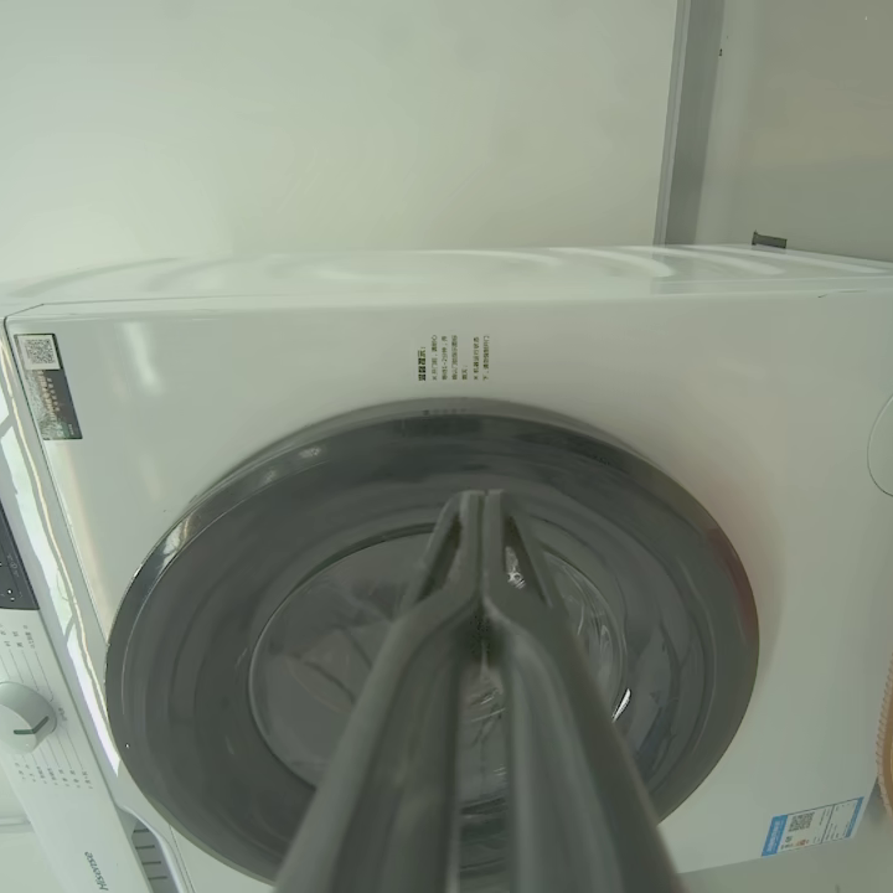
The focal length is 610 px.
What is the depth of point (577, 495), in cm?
42.6
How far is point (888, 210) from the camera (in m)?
0.594
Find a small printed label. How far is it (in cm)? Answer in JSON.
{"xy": [815, 826], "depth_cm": 65.4}
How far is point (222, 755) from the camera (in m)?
0.479
